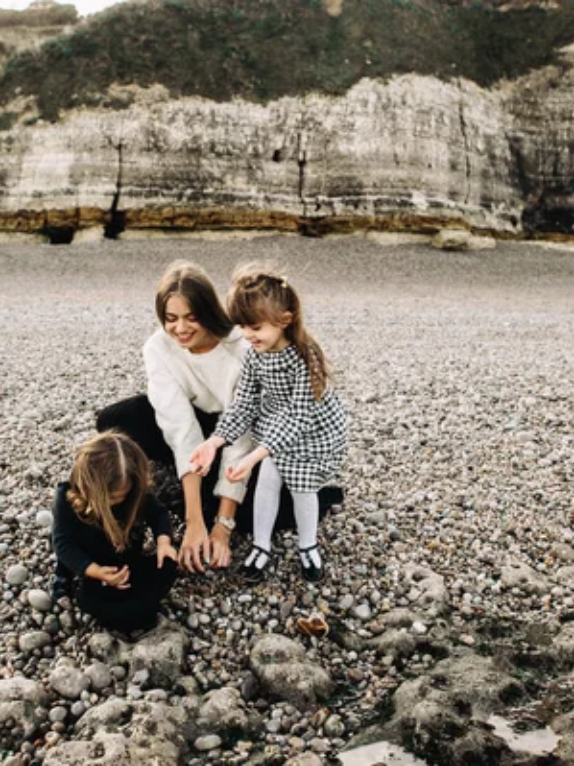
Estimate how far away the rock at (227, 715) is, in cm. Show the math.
Endpoints: (196, 719), (258, 719)
Real size ≈ 24.3 cm
Size in the image = 258 − 196 = 62 px
Focal length ≈ 700 px
Distance from the camera = focal length × real size / size in the image = 700 × 24.3 / 62 = 274.4 cm
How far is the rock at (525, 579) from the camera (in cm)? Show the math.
Endpoints: (500, 573), (550, 584)
Real size ≈ 26.8 cm
Size in the image = √((550 − 500)² + (584 − 573)²) = 51 px
Distance from the camera = focal length × real size / size in the image = 700 × 26.8 / 51 = 367.8 cm
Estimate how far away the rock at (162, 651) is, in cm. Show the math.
Endpoints: (163, 622), (163, 687)
Real size ≈ 27.9 cm
Size in the image = 687 − 622 = 65 px
Distance from the camera = focal length × real size / size in the image = 700 × 27.9 / 65 = 300.5 cm
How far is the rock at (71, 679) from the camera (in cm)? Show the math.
Endpoints: (52, 669), (84, 692)
Real size ≈ 16.0 cm
Size in the image = √((84 − 52)² + (692 − 669)²) = 39 px
Distance from the camera = focal length × real size / size in the image = 700 × 16.0 / 39 = 287.2 cm
